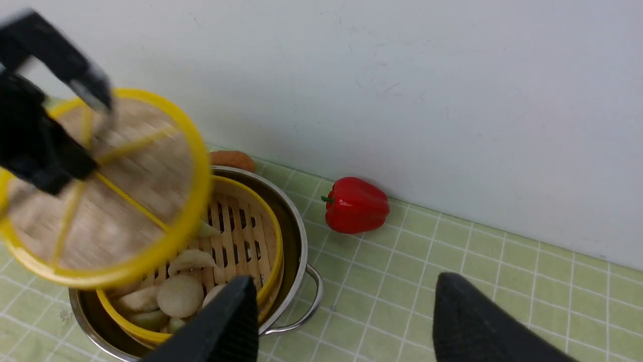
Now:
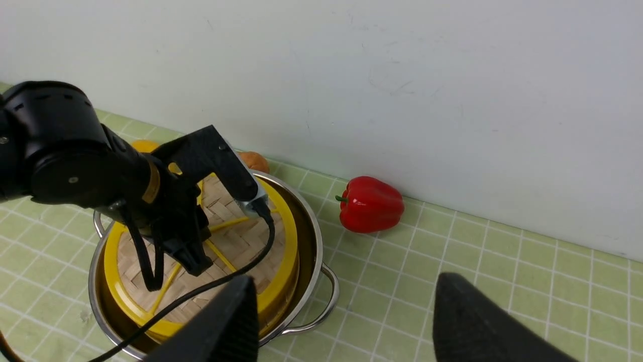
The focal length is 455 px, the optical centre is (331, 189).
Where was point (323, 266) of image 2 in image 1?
[308, 267]
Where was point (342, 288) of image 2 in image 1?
[327, 288]
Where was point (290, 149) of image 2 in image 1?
[276, 149]
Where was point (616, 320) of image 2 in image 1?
[596, 322]
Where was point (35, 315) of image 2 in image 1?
[14, 314]
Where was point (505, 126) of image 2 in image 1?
[490, 129]
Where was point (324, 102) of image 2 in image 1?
[311, 102]
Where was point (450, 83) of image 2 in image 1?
[436, 86]
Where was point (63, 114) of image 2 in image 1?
moved
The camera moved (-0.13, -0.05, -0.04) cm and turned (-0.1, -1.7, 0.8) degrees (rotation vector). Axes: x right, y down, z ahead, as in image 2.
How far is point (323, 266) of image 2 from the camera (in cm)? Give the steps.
Match in image 1: (308, 267)
Lens distortion: small
Without the rotation = (308, 267) rotated by (0.1, 1.7, -0.8) degrees = (323, 266)
Shift in x = 323 - 323 = 0 px, too small to triangulate
Estimated depth ~ 54.6 cm
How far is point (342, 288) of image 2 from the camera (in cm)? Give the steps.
Match in image 1: (327, 288)
Lens distortion: small
Without the rotation = (327, 288) rotated by (0.1, 1.7, -0.8) degrees = (342, 287)
Shift in y = 287 - 288 = -1 px, too small to triangulate
Estimated depth ~ 60.7 cm
